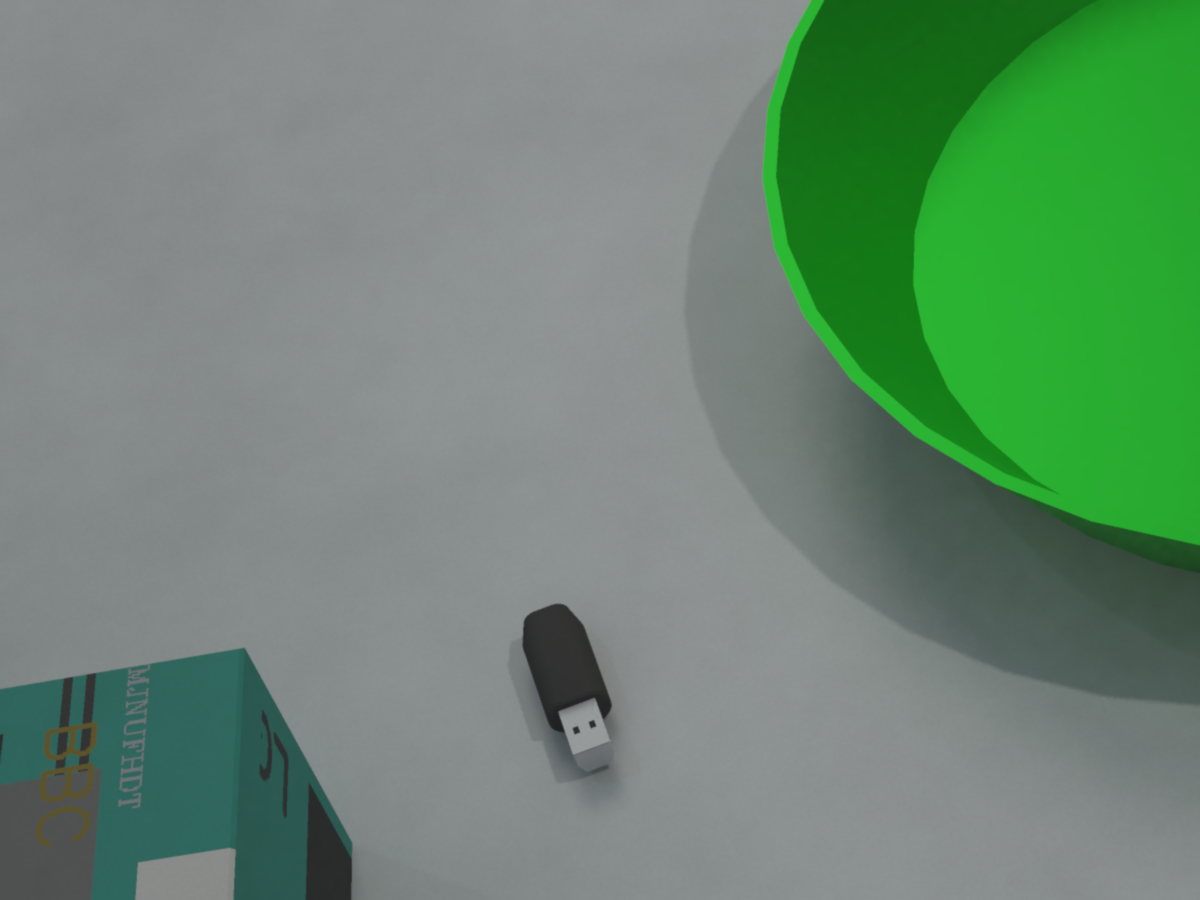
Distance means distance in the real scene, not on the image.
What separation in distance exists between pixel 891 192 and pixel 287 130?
16.7cm

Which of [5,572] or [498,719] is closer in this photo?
[498,719]

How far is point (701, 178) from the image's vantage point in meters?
0.71

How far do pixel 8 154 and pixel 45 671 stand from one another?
0.562 feet

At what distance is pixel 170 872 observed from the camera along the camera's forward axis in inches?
20.69

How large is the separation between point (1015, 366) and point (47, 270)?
248 mm

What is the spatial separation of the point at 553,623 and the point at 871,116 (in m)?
0.14

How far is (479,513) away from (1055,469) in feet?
0.42

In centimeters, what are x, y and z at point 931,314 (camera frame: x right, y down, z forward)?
(7.4, -3.0, 65.8)

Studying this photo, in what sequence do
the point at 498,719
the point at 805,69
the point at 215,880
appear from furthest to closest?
the point at 805,69 → the point at 498,719 → the point at 215,880

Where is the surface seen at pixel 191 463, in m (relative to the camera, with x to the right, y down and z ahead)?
(-0.095, 0.003, 0.686)

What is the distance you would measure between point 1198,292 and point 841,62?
96 millimetres

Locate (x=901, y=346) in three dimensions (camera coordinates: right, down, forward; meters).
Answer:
(0.065, -0.022, 0.638)

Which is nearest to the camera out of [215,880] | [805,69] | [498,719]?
[215,880]

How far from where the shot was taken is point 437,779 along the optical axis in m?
0.61

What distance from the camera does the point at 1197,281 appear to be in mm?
647

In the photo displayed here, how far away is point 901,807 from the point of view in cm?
58.5

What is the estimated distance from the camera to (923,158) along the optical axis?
2.244 ft

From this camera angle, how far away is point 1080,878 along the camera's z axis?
0.57 metres

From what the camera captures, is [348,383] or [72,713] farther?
[348,383]

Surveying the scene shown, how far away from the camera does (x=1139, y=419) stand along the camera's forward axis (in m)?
0.63

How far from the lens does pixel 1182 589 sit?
602mm

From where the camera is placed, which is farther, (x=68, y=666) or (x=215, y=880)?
(x=68, y=666)
